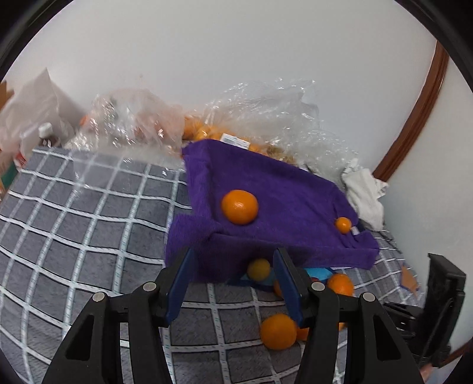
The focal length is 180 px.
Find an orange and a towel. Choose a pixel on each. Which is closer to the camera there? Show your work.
Orange: at (239, 207), depth: about 20.2 cm
Towel: at (266, 192), depth: about 30.4 cm
Depths: 20.2 < 30.4
Closer: orange
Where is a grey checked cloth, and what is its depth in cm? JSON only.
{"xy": [89, 221], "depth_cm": 14.3}
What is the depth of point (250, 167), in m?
0.326
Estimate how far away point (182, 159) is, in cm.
25.5
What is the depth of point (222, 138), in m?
0.349
